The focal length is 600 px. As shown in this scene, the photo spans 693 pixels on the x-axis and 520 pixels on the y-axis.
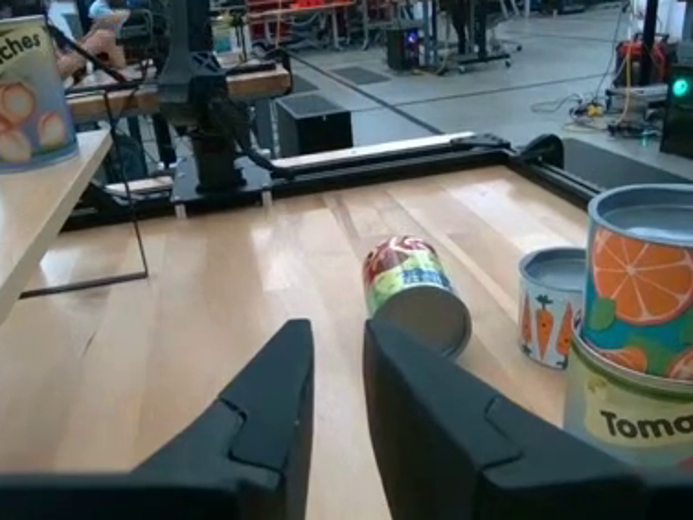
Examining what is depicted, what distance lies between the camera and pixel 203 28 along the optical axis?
0.663m

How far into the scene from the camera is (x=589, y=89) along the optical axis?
379.3cm

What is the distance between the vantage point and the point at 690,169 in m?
3.024

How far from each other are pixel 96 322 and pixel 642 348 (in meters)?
0.416

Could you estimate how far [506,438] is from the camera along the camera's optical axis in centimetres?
6.7

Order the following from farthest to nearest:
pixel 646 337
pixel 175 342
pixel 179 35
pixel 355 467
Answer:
pixel 179 35 > pixel 175 342 > pixel 355 467 > pixel 646 337

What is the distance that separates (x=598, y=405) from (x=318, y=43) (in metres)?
4.873

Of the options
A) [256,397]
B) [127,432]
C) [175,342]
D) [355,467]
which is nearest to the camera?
[256,397]

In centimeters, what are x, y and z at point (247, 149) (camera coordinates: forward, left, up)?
(74.9, 12.7, 13.9)

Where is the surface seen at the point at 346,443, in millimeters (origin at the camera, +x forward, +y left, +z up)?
(338, 1, -103)

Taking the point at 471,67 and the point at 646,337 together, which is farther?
the point at 471,67

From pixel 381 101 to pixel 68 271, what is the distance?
11.633 ft

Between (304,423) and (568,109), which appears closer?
(304,423)

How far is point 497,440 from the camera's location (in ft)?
0.219

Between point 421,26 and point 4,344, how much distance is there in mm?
4744

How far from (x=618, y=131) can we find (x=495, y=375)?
333.3 centimetres

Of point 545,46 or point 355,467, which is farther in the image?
point 545,46

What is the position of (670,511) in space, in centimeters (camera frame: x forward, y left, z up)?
(3.8, -1.9, -1.5)

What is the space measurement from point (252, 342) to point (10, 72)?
0.249 meters

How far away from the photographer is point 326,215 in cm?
67.7

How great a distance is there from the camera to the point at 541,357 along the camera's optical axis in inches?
15.57

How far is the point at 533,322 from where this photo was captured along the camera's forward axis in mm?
394

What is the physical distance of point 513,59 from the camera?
15.593 feet
